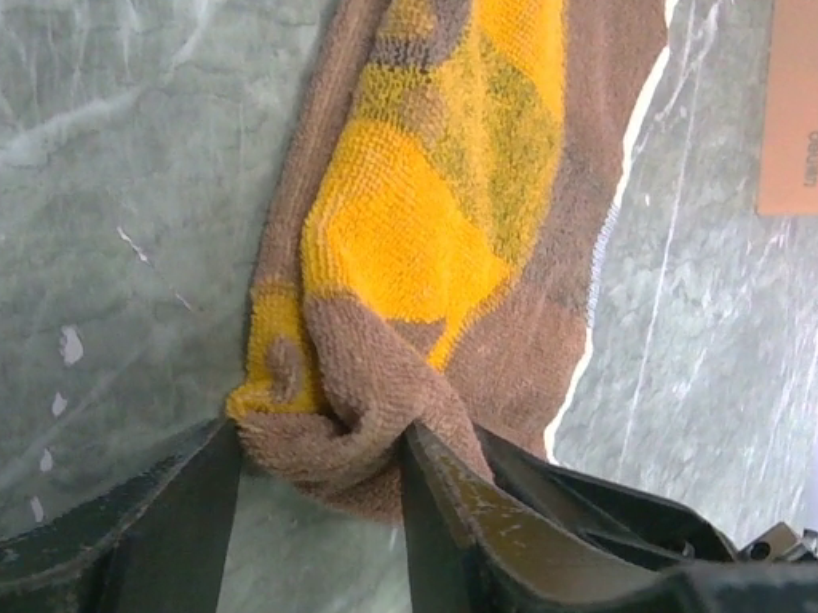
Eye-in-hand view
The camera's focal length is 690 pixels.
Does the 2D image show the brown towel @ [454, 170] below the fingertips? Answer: No.
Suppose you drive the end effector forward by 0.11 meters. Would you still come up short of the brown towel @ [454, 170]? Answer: no
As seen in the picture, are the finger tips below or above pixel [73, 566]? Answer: In the picture, the finger tips are above pixel [73, 566].
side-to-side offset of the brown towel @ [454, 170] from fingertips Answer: My estimate is 3.3 centimeters to the right.
